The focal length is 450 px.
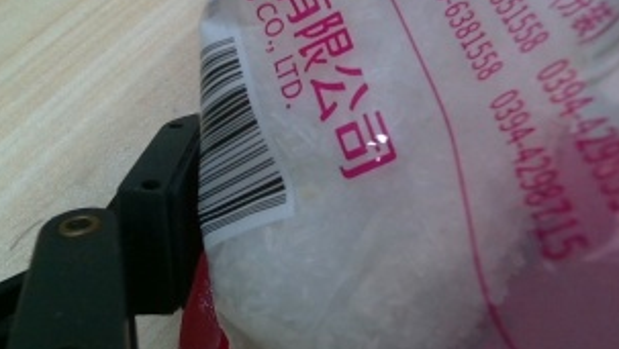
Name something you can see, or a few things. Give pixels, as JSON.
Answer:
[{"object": "white barcode label", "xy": [235, 143]}]

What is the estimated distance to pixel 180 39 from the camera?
0.139 meters

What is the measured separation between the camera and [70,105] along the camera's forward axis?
12.4 centimetres

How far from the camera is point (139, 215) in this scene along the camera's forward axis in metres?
0.074

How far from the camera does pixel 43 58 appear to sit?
0.129m

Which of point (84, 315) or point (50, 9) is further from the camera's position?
point (50, 9)

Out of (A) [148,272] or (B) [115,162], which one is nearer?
(A) [148,272]

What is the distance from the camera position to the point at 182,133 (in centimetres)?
9.1

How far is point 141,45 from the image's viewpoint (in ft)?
0.446

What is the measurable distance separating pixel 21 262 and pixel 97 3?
86 mm

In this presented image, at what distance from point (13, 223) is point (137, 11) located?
7.7 centimetres

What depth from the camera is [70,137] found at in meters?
0.120

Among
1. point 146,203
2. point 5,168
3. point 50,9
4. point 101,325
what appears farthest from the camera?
point 50,9

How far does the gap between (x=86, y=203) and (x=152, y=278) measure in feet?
0.162

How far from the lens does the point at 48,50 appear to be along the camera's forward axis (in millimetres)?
130

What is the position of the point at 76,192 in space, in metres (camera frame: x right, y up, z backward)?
(-0.061, -0.005, -0.114)

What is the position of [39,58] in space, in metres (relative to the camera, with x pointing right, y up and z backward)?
(-0.082, 0.035, -0.128)
